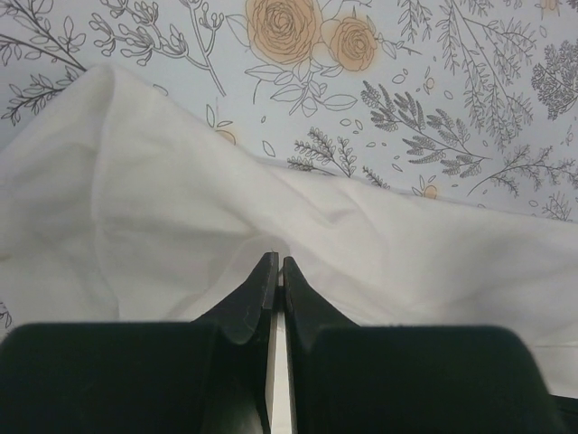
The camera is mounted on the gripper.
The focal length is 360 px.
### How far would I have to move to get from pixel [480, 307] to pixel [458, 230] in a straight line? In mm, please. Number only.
74

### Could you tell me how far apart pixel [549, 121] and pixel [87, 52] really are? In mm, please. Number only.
298

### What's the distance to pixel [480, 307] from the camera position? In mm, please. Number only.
270

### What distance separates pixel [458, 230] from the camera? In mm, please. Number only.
241

